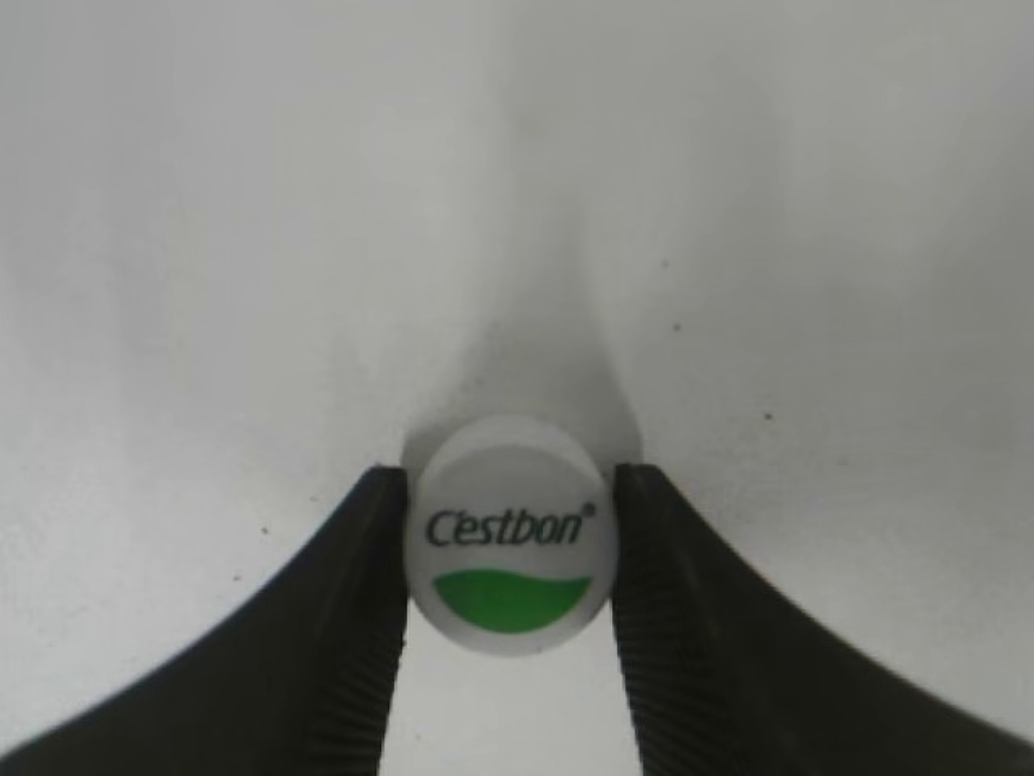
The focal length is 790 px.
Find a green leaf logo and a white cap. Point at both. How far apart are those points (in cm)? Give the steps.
Green leaf logo: at (501, 602), depth: about 10.7 cm
White cap: at (511, 529), depth: about 10.7 cm
Offset across the image: about 1.0 cm
Depth offset = 10.7 - 10.7 = 0.0 cm
Total distance = sqrt(offset across the image^2 + depth offset^2) = sqrt(1.0^2 + 0.0^2) = 1.0 cm
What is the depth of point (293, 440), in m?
0.139
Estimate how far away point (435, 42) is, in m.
0.120
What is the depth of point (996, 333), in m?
0.125
